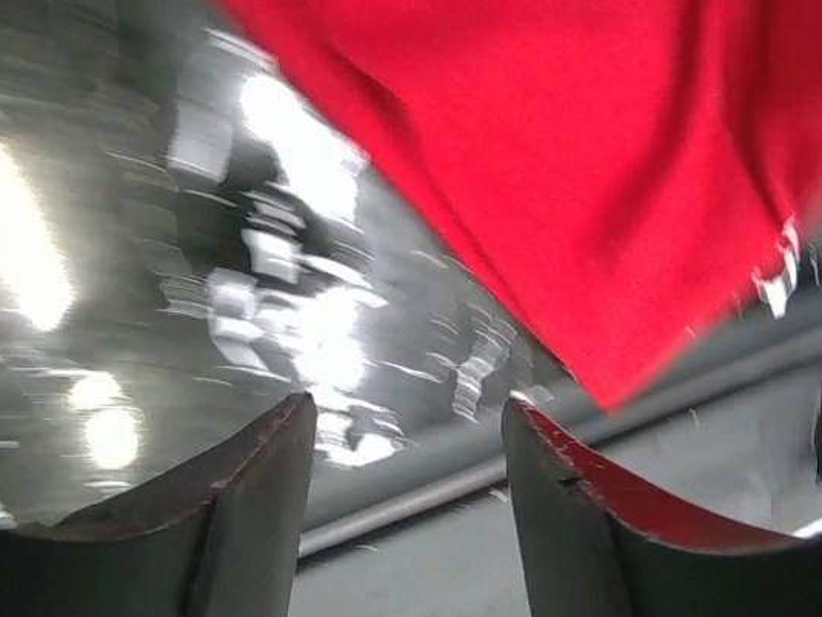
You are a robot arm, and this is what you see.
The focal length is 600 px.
what's the side-to-side gap from the fingers to the red cloth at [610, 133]
A. right 70 millimetres
B. left 70 millimetres
A
How far must the end effector move forward until its tips are level with the red cloth?
A. 111 millimetres
B. 52 millimetres
A
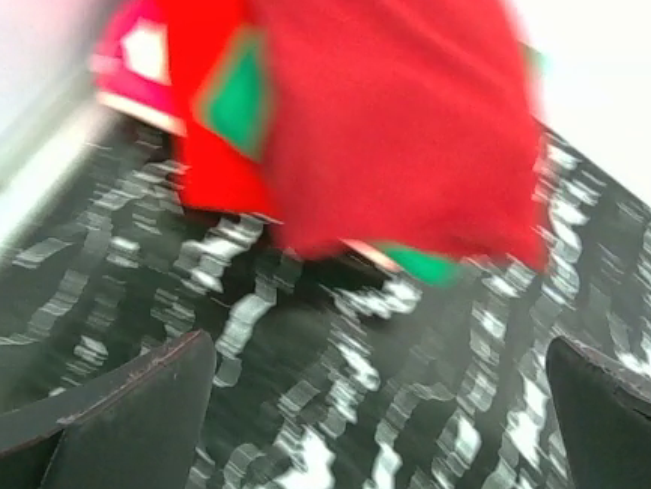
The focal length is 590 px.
what's the side-to-side gap from the fingers to the red cloth at [403, 143]
right 10 millimetres
How far must the end effector move forward until its tips are level with the red cloth at [403, 143]?
A. 404 millimetres
B. 201 millimetres
B
